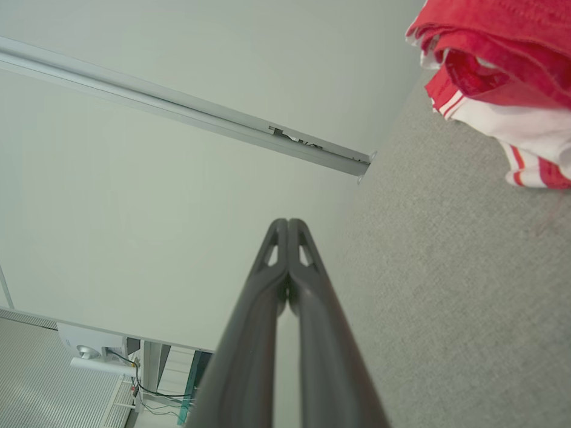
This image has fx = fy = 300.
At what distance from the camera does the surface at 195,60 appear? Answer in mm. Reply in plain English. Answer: Somewhere near 610 millimetres.
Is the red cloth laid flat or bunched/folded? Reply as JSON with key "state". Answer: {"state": "bunched/folded"}
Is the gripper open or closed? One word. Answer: Closed
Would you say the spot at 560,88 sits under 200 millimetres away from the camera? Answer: yes
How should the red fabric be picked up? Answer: Pinch a raised fold or edge gently and lift it slowly.
